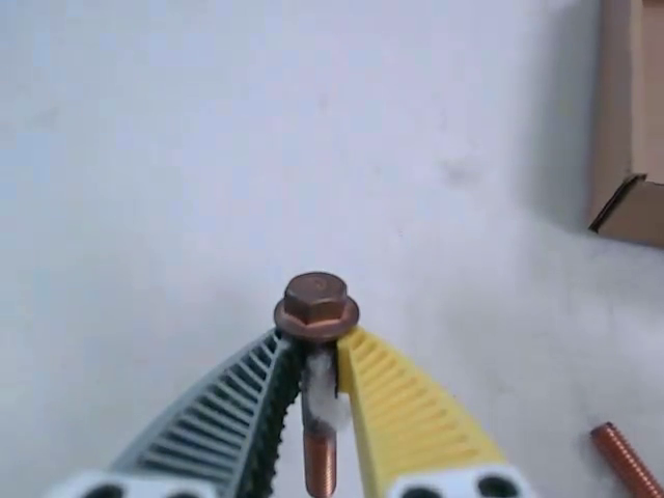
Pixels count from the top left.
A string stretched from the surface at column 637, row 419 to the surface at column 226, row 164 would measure 0.21 m.
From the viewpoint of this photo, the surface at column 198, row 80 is 0.26 m away.
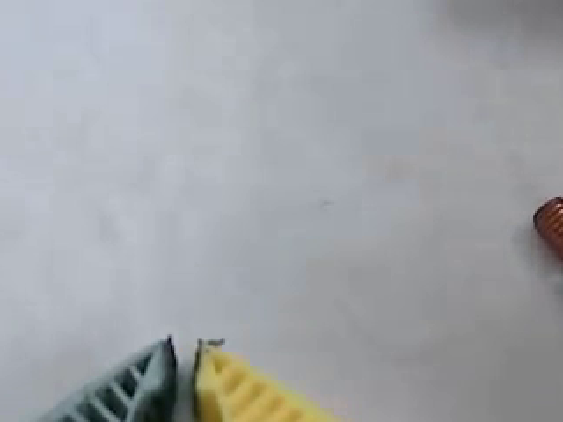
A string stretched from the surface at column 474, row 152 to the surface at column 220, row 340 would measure 0.07 m.
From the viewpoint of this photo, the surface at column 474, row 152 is 0.19 m away.
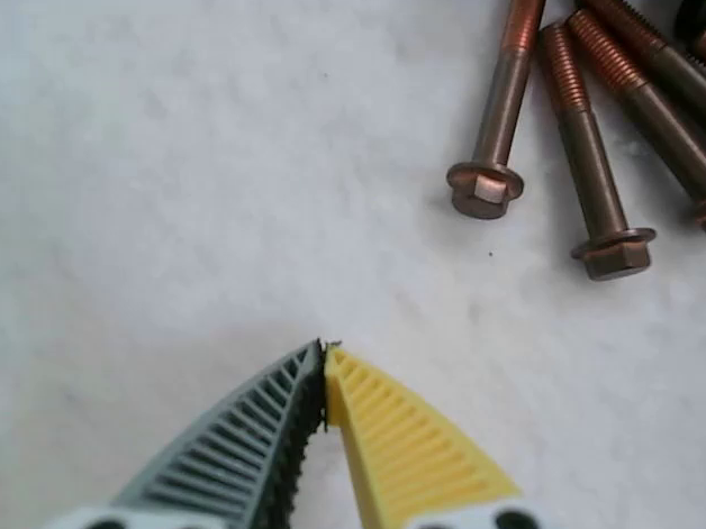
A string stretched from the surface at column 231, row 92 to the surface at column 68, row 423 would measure 0.11 m.
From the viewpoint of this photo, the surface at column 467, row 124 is 0.15 m away.
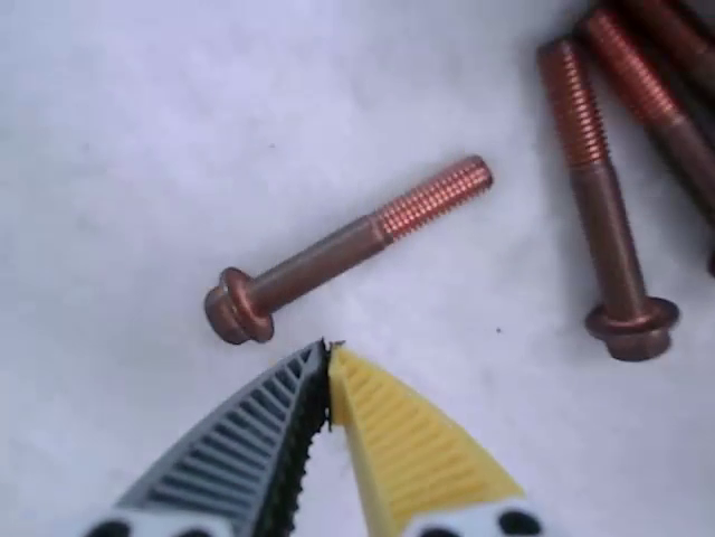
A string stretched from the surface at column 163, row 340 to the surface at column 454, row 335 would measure 0.08 m.
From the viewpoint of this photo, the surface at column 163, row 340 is 0.15 m away.
